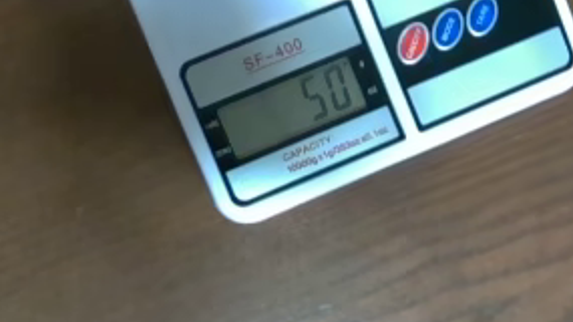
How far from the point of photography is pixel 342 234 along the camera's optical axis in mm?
248

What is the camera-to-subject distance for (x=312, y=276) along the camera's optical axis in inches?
9.66

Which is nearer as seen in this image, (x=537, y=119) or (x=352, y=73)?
(x=352, y=73)

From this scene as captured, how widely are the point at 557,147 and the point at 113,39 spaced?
17.8cm

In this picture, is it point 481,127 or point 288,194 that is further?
point 481,127

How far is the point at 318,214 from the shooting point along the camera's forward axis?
24.9 cm

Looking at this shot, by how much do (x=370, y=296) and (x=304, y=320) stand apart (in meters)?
0.03

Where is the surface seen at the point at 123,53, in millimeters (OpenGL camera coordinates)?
(-63, 41, -252)

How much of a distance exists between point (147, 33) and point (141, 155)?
0.151 feet

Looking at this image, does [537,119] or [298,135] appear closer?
[298,135]

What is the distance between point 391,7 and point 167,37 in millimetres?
81

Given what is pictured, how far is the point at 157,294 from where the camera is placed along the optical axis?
0.24 meters

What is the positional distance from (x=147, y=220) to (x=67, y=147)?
41 mm

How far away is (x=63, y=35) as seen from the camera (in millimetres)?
252

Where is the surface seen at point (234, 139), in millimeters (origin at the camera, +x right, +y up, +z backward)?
(-19, 7, -233)

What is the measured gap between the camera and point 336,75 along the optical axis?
0.780ft

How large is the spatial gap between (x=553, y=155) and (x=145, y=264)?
0.16 meters

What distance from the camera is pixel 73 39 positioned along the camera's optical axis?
0.826 ft

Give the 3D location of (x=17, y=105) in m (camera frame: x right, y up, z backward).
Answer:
(-0.102, 0.021, -0.247)

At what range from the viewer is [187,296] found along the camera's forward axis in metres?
0.24

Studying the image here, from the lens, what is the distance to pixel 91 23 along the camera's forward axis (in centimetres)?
25.3
